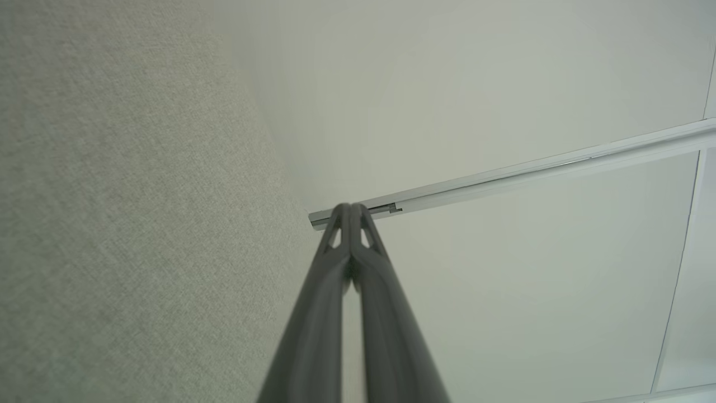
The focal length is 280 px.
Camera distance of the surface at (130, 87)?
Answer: About 18.7 cm from the camera.
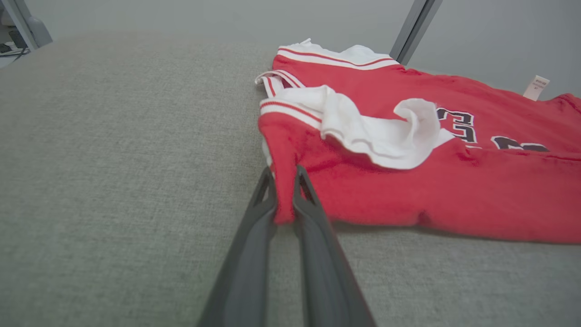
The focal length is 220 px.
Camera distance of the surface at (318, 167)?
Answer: About 12.8 cm from the camera.
